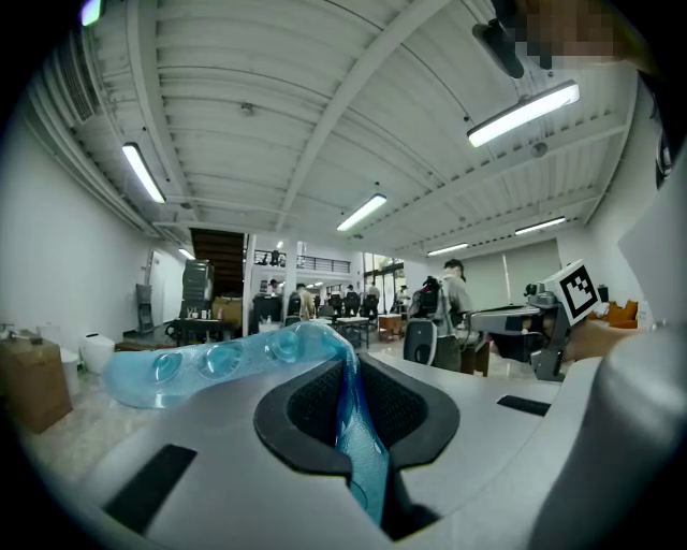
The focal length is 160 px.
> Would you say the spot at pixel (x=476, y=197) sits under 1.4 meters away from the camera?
No
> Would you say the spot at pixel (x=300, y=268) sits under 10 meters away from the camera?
Yes
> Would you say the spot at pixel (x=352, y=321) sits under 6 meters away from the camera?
Yes
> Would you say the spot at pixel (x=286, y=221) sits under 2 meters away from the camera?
No
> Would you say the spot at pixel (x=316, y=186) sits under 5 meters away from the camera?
Yes
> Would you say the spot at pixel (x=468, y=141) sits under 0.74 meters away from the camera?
No
